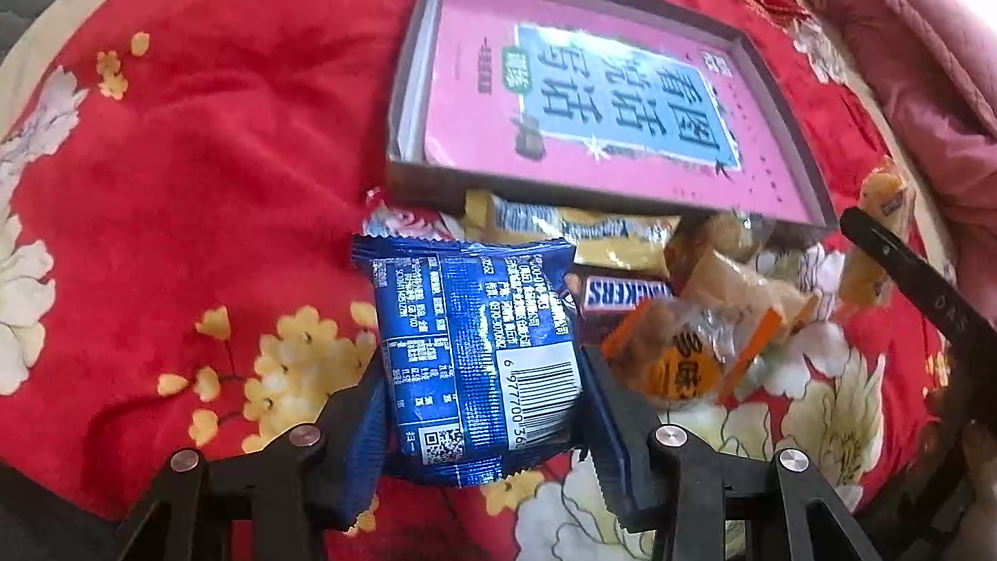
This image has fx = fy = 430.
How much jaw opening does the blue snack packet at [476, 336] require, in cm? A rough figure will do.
5

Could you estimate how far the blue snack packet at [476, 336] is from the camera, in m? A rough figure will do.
0.10

